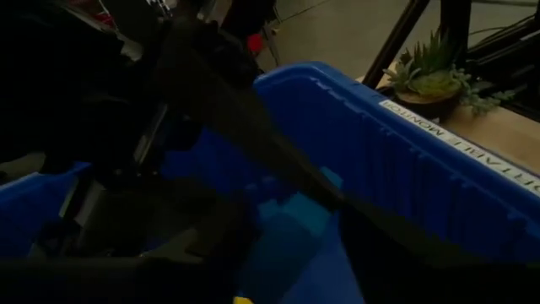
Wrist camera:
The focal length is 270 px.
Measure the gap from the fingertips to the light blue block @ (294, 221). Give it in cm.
1.1 centimetres
